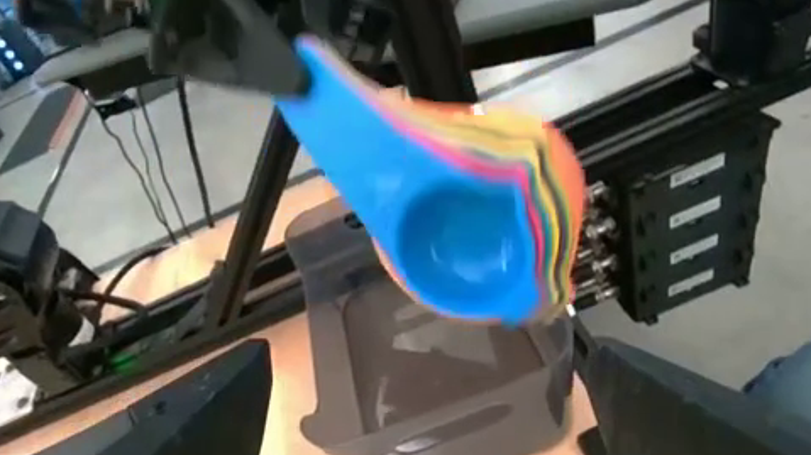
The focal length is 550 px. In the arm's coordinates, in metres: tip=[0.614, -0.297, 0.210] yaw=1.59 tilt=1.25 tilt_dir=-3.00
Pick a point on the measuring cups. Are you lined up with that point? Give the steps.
Measuring cups: pixel (468, 186)
Where the gripper would land, going straight down: below the image
Error right in the image ≈ 0.014 m
Error up in the image ≈ 0.096 m
Image right, in the arm's axes = (cos(yaw), sin(yaw)) = (cos(1.59), sin(1.59)) = (-0.019, 1.000)
Image up, in the arm's axes = (-sin(yaw), cos(yaw)) = (-1.000, -0.019)
Move = error right * image right + error up * image up = 0.014 * (-0.019, 1.000) + 0.096 * (-1.000, -0.019) = (-0.096, 0.012) m
Goal = tip + move = (0.614, -0.297) + (-0.096, 0.012) = (0.518, -0.285) m
Distance to move = sqrt((-0.096)^2 + 0.012^2) = 0.097 m
Lined up (within 0.02 m)? 0.097 >= 0.02, so no
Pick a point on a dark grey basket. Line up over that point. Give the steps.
Dark grey basket: pixel (420, 396)
Where the gripper would land, going straight down: below the image
Error right in the image ≈ -0.054 m
Error up in the image ≈ 0.150 m
Image right, in the arm's axes = (cos(yaw), sin(yaw)) = (cos(1.59), sin(1.59)) = (-0.019, 1.000)
Image up, in the arm's axes = (-sin(yaw), cos(yaw)) = (-1.000, -0.019)
Move = error right * image right + error up * image up = -0.054 * (-0.019, 1.000) + 0.150 * (-1.000, -0.019) = (-0.149, -0.057) m
Goal = tip + move = (0.614, -0.297) + (-0.149, -0.057) = (0.465, -0.354) m
Distance to move = sqrt((-0.149)^2 + (-0.057)^2) = 0.160 m
Lined up already (within 0.02 m)? 0.160 >= 0.02, so no
